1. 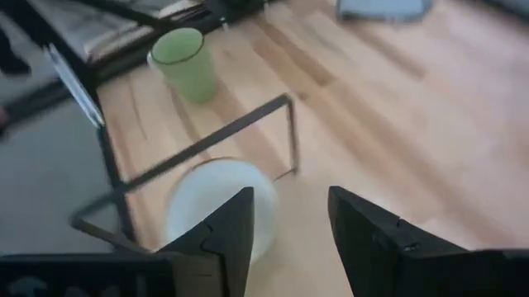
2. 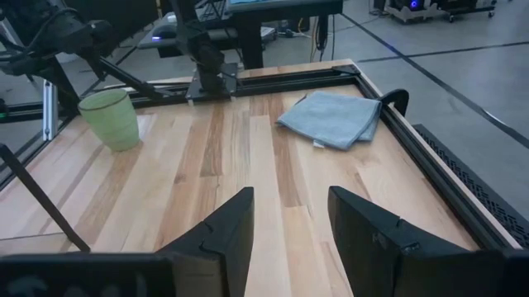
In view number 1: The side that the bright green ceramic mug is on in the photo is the left.
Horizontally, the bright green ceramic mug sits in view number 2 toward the left.
